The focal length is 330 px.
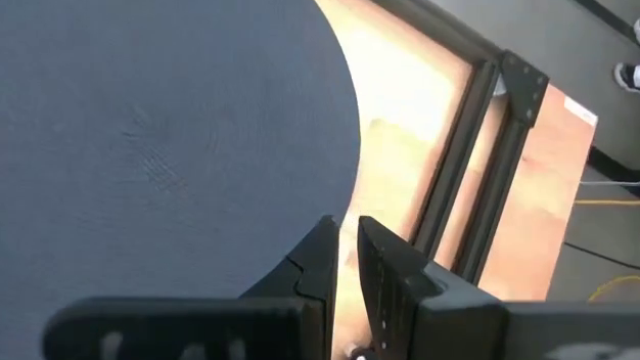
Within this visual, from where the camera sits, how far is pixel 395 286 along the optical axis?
0.071 meters

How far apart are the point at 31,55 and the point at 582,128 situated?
20.90 inches

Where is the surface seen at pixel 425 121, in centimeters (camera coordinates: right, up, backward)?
(10.3, 5.8, -32.5)

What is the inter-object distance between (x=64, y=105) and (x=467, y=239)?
356 millimetres

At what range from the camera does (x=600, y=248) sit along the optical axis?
1338 mm

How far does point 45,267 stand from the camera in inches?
9.05

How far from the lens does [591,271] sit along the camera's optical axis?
1313 millimetres

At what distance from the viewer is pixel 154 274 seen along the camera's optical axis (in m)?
0.249

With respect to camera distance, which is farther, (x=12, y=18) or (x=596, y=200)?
(x=596, y=200)

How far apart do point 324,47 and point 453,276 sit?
272mm

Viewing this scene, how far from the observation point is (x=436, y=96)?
0.330m

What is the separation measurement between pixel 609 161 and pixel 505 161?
1476mm

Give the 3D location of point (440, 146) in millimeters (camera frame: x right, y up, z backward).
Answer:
(119, 33, -328)

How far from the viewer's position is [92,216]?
0.240m

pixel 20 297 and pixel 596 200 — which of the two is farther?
pixel 596 200

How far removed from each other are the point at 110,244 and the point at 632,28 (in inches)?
83.89

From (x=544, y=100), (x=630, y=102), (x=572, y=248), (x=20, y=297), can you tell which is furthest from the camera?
(x=630, y=102)

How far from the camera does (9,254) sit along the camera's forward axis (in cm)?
22.4

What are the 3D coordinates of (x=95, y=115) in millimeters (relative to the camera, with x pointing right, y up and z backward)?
(-169, 49, -244)

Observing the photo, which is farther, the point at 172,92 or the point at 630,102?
the point at 630,102

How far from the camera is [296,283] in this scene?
0.063 meters

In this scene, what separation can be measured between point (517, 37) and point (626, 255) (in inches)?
39.64

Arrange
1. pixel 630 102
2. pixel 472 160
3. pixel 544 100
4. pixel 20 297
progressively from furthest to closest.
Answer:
1. pixel 630 102
2. pixel 544 100
3. pixel 472 160
4. pixel 20 297
